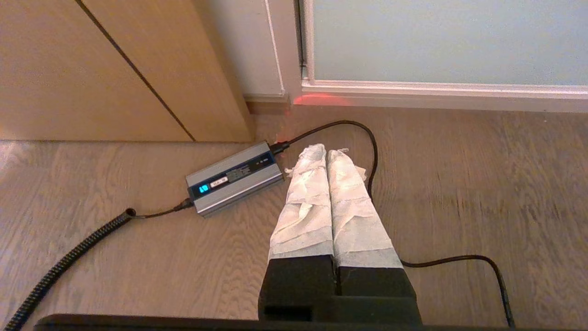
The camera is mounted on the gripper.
What is the true length of the adapter at column 248, row 171, not its size in pixels? Use a full sentence. -> The span of the adapter at column 248, row 171 along its longest direction is 22.8 cm.
